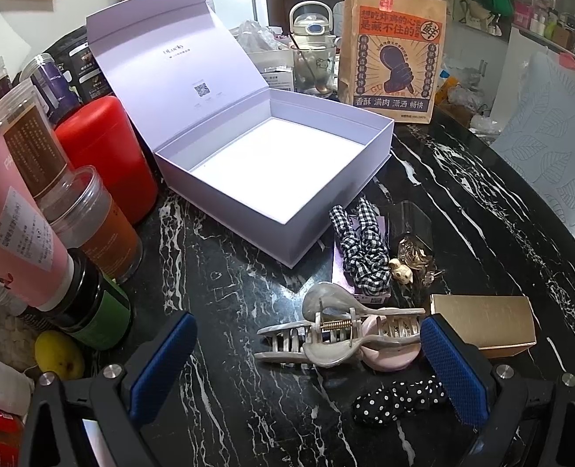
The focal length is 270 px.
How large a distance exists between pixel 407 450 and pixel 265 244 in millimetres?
217

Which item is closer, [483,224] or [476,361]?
[476,361]

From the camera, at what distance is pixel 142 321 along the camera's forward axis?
0.23 metres

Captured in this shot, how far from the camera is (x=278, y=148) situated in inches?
14.64

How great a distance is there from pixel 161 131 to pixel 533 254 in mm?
492

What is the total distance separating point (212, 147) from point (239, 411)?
0.34m

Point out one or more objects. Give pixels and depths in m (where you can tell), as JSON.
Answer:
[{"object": "pink round compact", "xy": [389, 353], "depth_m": 0.168}, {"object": "pink tube", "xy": [4, 228]}, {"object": "printed paper bag", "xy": [391, 56], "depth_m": 0.321}, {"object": "polka-dot scrunchie", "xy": [400, 397], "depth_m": 0.149}, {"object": "red canister", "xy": [105, 157], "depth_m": 0.235}, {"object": "black marble table", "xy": [228, 399], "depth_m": 0.178}]

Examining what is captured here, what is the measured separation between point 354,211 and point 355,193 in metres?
0.02

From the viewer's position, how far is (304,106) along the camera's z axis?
1.261 ft

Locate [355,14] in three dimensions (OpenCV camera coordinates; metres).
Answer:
(0.088, -0.303, 0.273)

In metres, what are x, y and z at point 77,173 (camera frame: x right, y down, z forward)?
(-0.215, -0.060, 0.208)

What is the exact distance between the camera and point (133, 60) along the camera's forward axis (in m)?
0.28

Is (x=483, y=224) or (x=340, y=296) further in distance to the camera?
(x=483, y=224)

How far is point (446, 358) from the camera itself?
77 mm

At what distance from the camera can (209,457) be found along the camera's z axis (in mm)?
146

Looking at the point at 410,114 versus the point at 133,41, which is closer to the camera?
the point at 133,41

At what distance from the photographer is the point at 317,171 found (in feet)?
1.09

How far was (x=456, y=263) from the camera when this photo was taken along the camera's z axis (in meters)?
0.23
